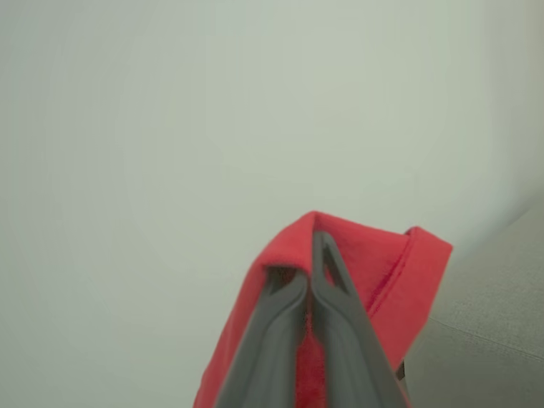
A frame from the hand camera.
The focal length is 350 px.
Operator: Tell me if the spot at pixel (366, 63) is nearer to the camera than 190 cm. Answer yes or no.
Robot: Yes.
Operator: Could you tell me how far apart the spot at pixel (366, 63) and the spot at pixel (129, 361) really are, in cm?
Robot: Roughly 76.3 cm.
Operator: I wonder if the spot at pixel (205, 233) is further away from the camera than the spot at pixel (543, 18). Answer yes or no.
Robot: No.
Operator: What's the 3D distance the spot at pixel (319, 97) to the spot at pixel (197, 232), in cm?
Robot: Around 36.8 cm, point to point.
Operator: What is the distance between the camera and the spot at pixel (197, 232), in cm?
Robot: It's about 64.2 cm away.
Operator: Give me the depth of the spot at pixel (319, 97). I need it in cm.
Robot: 72.7 cm from the camera.
